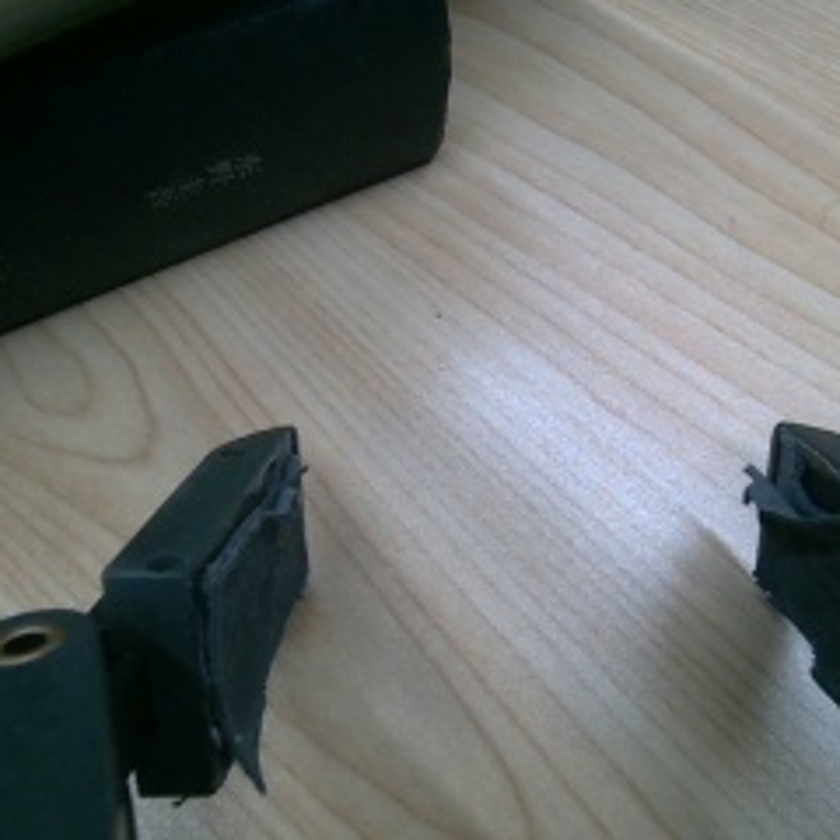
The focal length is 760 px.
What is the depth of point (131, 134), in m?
0.107
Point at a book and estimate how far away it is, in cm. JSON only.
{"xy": [197, 117], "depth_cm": 11.1}
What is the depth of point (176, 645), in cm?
6.1
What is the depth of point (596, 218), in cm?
14.1
